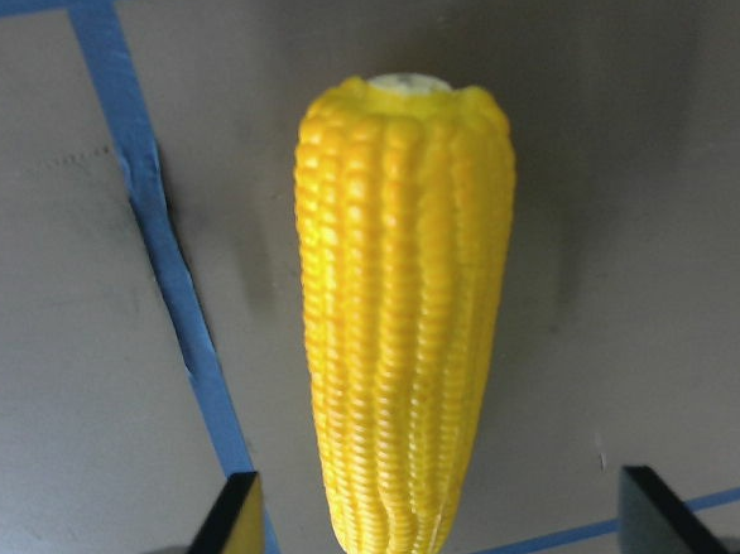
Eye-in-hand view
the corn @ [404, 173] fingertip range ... 3.5 in
